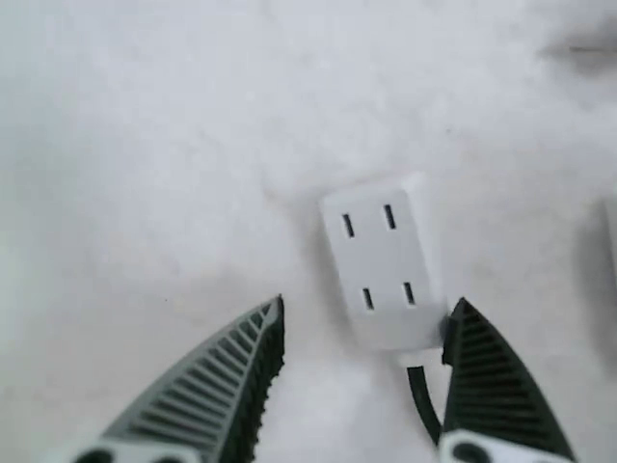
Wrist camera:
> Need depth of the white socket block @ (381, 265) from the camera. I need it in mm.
~124 millimetres
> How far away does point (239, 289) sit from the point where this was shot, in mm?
~149 millimetres
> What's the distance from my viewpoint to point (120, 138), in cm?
~14.6 centimetres
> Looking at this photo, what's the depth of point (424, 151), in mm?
~135 millimetres
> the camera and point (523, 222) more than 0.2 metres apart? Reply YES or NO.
NO
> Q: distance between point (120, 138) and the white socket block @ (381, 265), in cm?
~9.6 centimetres
